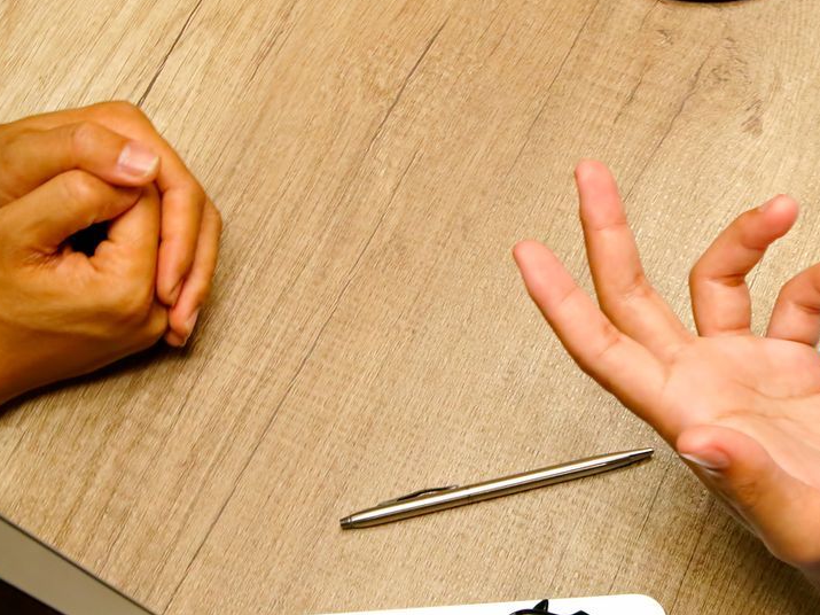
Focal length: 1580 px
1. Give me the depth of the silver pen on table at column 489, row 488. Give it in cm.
63.0 cm.
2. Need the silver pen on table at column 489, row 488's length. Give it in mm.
130 mm.
